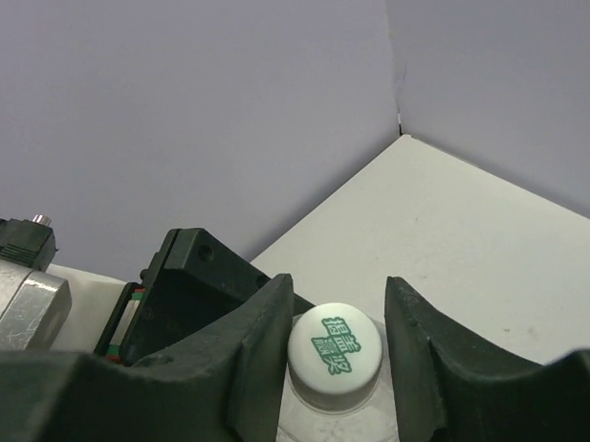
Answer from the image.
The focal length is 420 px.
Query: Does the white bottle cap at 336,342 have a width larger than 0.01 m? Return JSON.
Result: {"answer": true}
